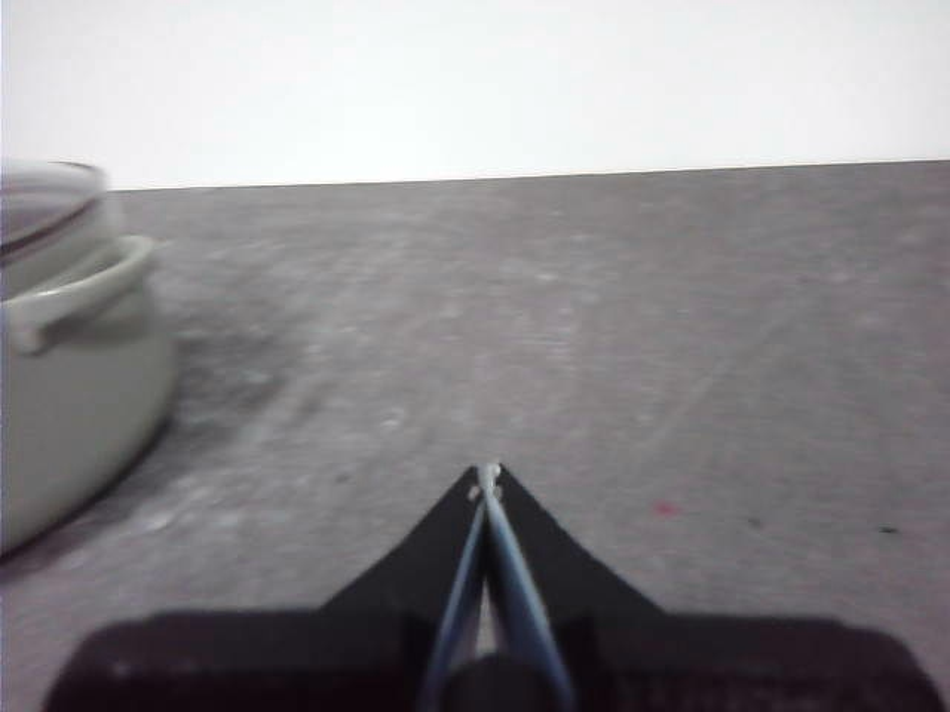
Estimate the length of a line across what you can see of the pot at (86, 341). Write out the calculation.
Physical span: about 17.5 cm
Edge pixels: (87, 166), (87, 499)
Span in the image = 499 - 166 = 333 px
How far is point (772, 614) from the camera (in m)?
0.25
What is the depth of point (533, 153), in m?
0.77
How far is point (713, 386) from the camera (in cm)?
37.9
